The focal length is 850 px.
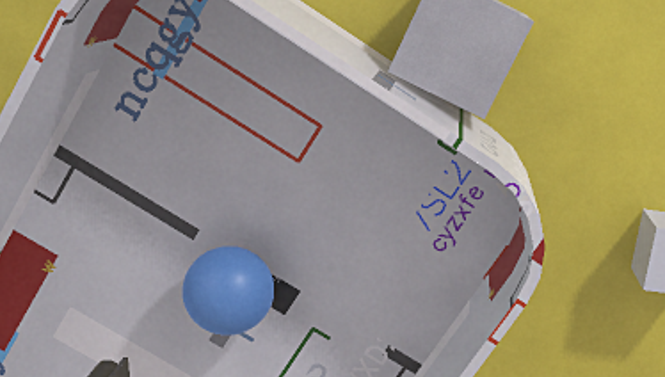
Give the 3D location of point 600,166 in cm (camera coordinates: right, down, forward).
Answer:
(12.1, -1.0, 37.5)

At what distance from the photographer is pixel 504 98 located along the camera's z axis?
374 millimetres

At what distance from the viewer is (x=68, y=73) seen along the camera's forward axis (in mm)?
362

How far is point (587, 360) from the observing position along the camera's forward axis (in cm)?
39.9

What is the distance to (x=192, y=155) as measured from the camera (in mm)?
399

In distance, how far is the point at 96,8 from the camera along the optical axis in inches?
13.58

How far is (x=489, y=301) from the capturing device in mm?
361

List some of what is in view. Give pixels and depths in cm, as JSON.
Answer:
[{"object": "block", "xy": [461, 43], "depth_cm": 32.9}, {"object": "ball", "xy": [228, 290], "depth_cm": 37.2}, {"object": "bin", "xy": [105, 249], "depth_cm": 41.7}]

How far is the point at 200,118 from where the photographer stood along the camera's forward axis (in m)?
0.394

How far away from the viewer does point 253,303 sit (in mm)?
376

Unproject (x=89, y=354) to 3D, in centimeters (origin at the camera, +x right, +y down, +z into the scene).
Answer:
(-11.6, 8.1, 43.3)
